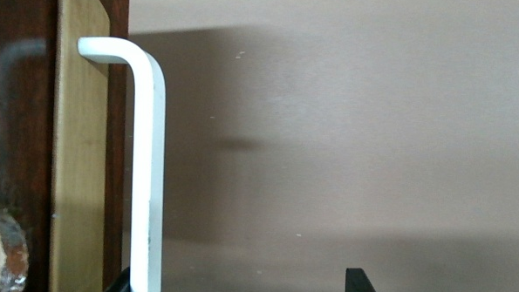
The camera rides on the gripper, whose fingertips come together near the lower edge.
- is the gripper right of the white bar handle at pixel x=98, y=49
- Yes
